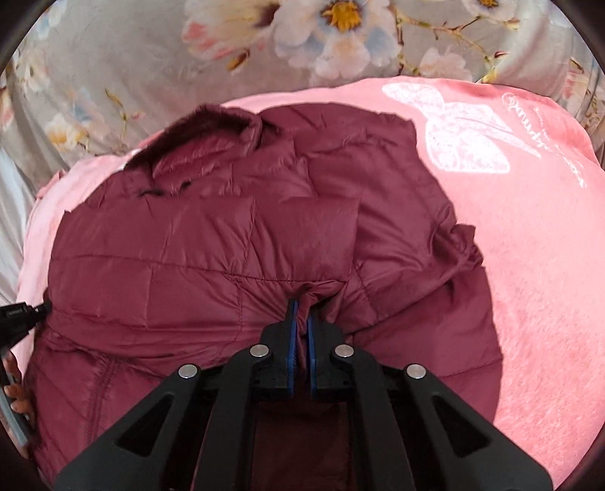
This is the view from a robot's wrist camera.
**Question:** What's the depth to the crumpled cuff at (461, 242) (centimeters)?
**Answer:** The camera is 11 centimeters from the crumpled cuff at (461, 242).

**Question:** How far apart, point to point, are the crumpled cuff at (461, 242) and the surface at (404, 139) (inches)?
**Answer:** It comes to 4 inches.

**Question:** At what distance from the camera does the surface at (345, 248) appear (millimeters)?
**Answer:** Its depth is about 118 millimeters.

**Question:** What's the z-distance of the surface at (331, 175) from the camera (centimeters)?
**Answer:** 15 centimeters from the camera.

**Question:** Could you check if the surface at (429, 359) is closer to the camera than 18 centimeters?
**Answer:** yes

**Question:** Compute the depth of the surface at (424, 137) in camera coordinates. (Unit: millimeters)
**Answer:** Roughly 218 millimeters from the viewpoint.

